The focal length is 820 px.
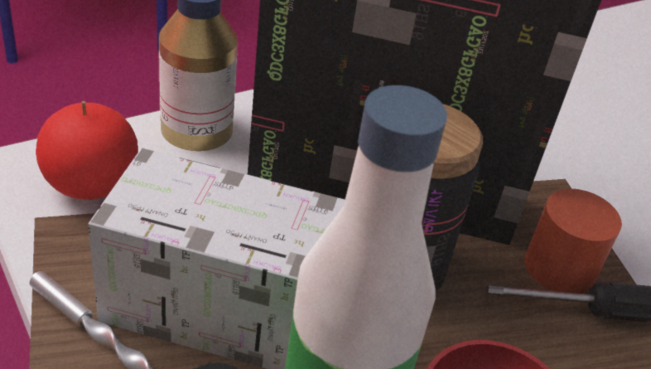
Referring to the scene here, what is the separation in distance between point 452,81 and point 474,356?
0.17 m

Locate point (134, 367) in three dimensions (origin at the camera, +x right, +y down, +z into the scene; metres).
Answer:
(-0.108, 0.104, 0.464)

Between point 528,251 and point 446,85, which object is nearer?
point 446,85

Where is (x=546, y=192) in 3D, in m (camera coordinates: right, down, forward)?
(0.172, 0.006, 0.635)

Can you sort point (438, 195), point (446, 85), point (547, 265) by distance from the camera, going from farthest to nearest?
point (547, 265)
point (446, 85)
point (438, 195)

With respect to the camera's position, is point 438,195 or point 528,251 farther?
point 528,251

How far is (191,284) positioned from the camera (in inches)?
17.65

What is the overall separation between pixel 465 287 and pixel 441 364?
9.4 cm

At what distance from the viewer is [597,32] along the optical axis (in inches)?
33.21

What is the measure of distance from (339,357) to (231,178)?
0.17 meters

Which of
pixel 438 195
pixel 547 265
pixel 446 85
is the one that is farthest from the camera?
pixel 547 265

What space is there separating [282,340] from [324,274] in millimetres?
139

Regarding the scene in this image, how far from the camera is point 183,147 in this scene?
622 mm

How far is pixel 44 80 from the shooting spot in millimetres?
2033

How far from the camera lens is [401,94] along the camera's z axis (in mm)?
300

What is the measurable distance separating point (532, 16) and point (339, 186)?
0.19 meters

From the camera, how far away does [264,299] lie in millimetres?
442

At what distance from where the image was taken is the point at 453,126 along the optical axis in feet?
1.57

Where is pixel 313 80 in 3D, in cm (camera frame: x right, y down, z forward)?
(-0.8, -6.8, 53.4)

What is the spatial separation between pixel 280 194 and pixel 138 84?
5.498 ft

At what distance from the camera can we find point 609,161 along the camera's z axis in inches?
26.64

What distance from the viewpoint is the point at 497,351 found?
47.5 cm
